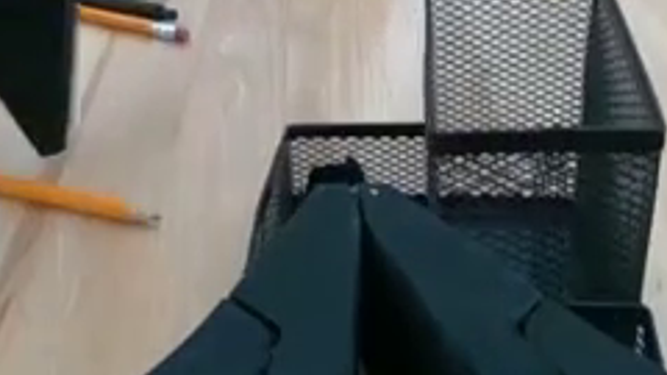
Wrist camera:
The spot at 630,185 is 0.086 metres above the table.
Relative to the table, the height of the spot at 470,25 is 0.082 metres.
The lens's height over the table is 0.217 metres.
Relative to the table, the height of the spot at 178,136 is 0.000 metres.
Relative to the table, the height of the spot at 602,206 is 0.078 metres.
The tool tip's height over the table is 0.147 metres.
